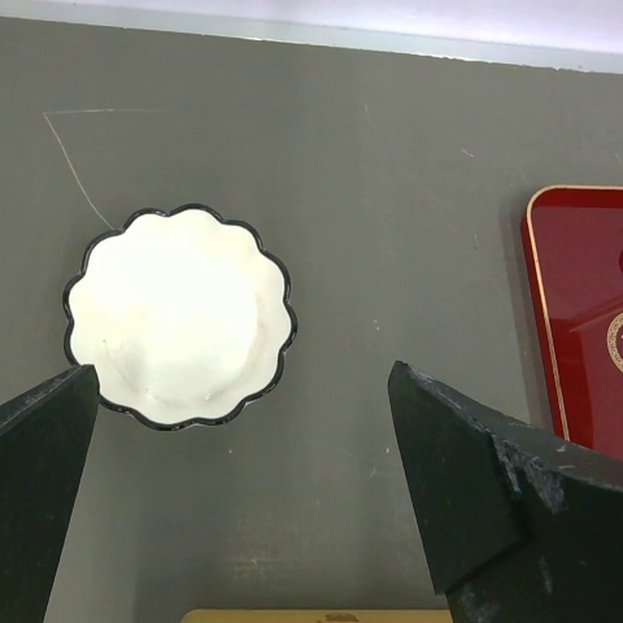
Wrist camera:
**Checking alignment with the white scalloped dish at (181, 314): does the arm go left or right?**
left

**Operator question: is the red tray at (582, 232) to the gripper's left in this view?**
no

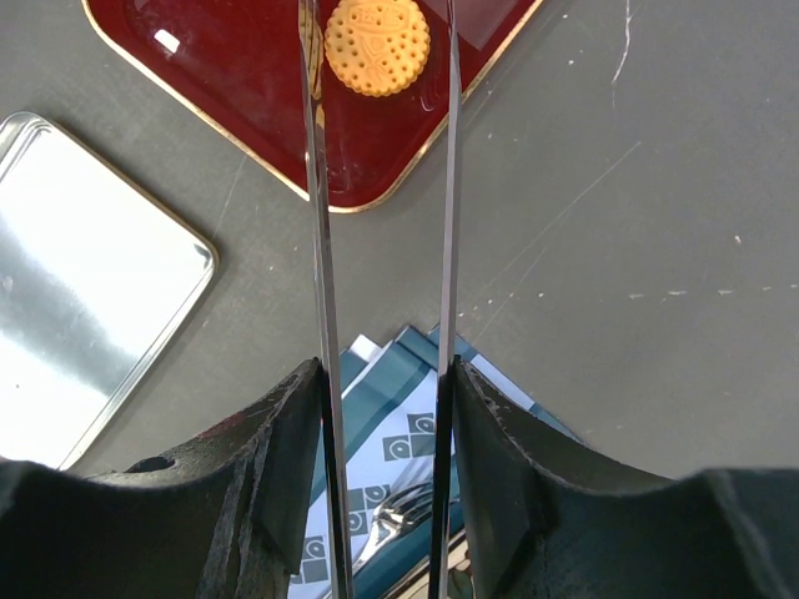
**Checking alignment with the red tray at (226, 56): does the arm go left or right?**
left

